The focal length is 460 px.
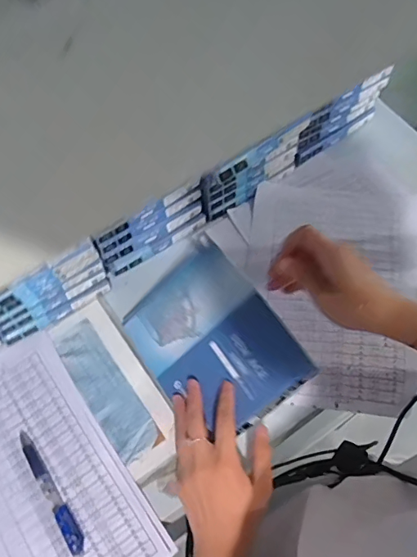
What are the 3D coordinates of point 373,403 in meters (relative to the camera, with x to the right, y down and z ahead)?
(0.177, 0.138, 0.481)

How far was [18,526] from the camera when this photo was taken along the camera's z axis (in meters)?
0.429

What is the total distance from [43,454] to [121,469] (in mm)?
86

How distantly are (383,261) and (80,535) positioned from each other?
1.503 ft

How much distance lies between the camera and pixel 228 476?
0.399m

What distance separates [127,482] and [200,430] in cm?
10.0

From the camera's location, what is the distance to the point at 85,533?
0.421 meters

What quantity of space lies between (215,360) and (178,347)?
4.8 centimetres

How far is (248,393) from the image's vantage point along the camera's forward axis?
17.70 inches

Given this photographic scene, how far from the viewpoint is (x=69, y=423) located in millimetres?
484

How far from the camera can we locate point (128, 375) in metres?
0.505

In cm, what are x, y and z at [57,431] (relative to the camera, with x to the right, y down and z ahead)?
(-16.3, 16.8, 48.1)

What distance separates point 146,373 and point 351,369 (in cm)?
22.7

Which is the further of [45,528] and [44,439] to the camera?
[44,439]

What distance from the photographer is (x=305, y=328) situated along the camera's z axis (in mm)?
533

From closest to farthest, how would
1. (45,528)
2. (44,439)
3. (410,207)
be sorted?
(45,528) → (44,439) → (410,207)

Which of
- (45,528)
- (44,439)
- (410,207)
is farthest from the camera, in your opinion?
(410,207)

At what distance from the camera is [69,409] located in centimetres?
49.3

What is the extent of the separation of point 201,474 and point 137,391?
0.127 meters

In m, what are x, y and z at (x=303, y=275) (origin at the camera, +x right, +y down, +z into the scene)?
(0.088, 0.002, 0.433)

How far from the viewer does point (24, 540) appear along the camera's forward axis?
42.0 centimetres
